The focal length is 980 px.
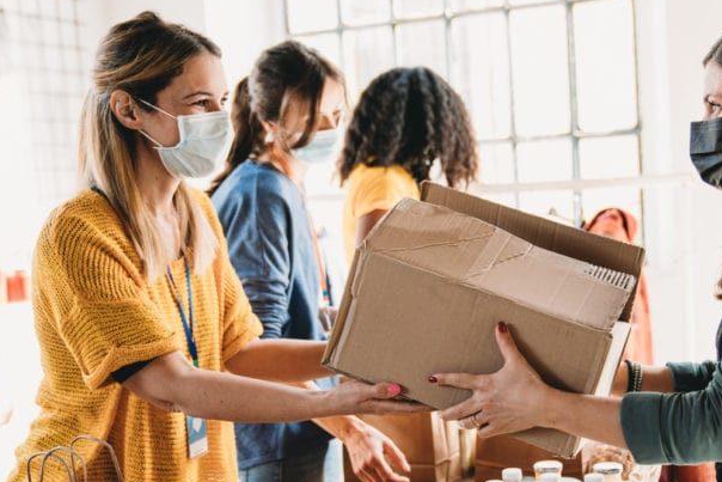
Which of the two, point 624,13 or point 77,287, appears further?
point 624,13

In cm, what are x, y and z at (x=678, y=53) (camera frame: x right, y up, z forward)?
(107, 64, 325)

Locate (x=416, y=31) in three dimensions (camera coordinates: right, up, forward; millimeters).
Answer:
(239, 894, 4187)

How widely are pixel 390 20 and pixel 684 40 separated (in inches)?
55.9

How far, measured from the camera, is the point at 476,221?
54.0 inches

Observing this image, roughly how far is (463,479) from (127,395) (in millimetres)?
841

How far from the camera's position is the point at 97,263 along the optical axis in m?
1.60

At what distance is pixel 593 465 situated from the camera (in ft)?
5.73

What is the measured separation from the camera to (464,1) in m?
4.07

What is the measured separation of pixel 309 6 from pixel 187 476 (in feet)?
10.3

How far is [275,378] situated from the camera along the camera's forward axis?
1.97 metres

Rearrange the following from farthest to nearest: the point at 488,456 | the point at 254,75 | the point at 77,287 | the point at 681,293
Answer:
the point at 681,293, the point at 254,75, the point at 488,456, the point at 77,287

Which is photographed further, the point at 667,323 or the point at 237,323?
the point at 667,323

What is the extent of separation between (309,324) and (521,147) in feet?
6.37

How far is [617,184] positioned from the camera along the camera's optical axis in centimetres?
265

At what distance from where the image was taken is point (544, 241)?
144 cm

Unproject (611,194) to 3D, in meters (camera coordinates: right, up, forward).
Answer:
(0.99, 0.18, 3.79)

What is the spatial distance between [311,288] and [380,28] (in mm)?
2206

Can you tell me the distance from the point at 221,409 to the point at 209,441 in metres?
0.17

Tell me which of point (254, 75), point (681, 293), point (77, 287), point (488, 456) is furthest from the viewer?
point (681, 293)

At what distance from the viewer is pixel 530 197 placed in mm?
3980

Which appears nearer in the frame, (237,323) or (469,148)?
(237,323)

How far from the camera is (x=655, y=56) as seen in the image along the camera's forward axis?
3621 mm
